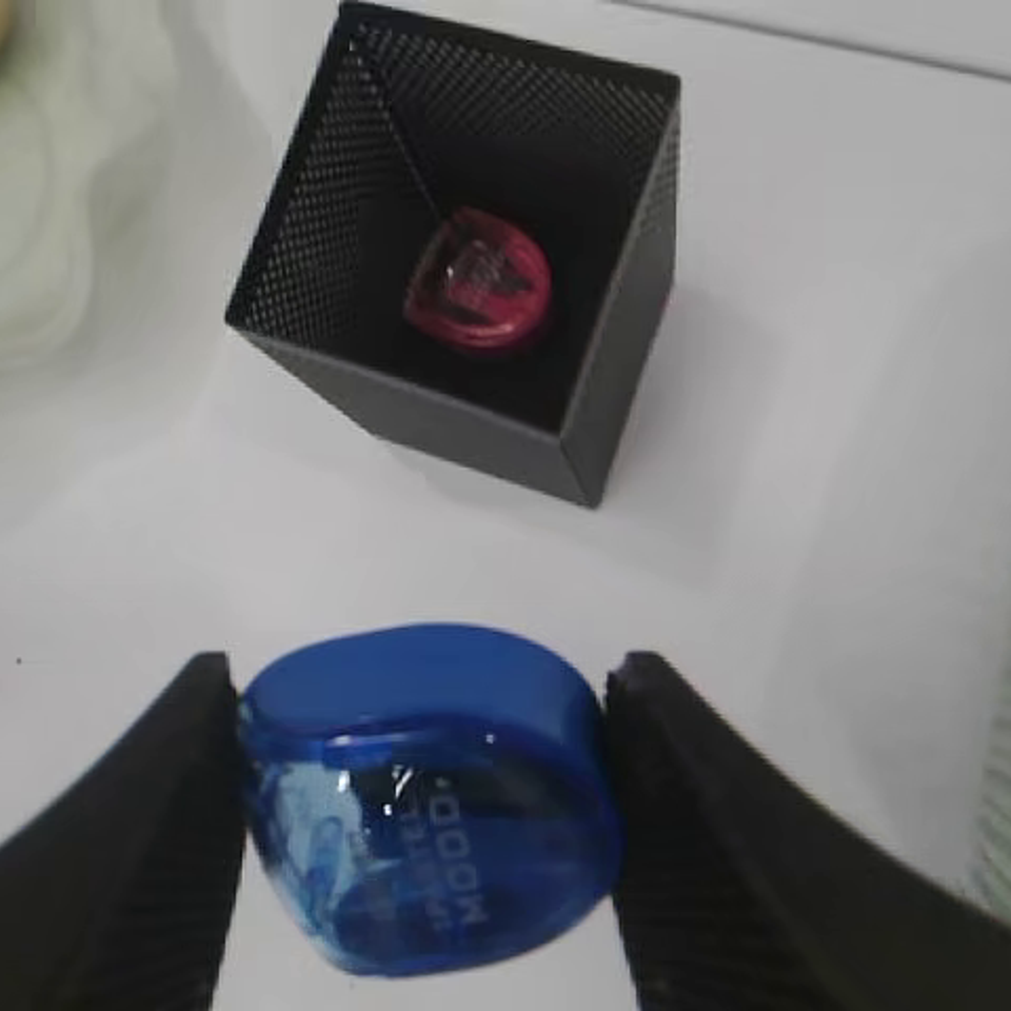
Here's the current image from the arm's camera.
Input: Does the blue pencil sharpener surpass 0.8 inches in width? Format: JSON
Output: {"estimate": true}
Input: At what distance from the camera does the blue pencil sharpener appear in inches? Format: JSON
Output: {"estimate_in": 4.1}
